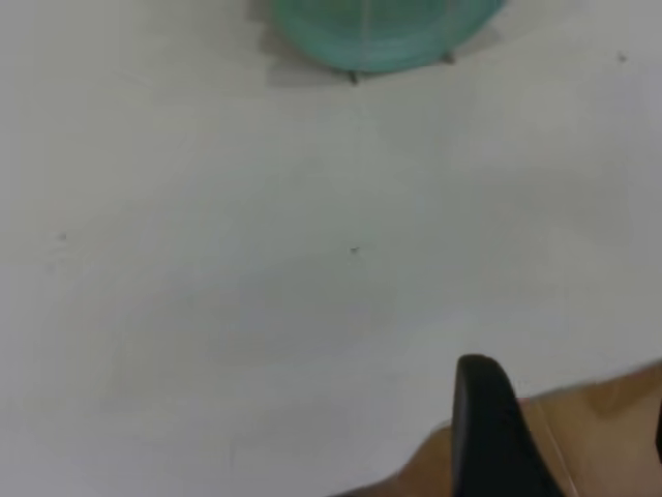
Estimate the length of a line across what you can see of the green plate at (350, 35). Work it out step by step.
Actual size ≈ 15.8 cm
Edges: (286, 36), (472, 36)
Size in pixels = 472 - 286 = 186 px
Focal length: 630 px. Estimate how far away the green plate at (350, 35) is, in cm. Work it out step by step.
Distance from the camera = focal length · actual size / size in pixels = 630 · 15.8 / 186 = 53.5 cm
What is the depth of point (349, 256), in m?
0.470
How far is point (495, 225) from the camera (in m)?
0.477
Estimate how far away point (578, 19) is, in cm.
55.5
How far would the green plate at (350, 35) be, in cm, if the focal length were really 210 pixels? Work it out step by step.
Distance from the camera = focal length · actual size / size in pixels = 210 · 15.8 / 186 = 17.8 cm
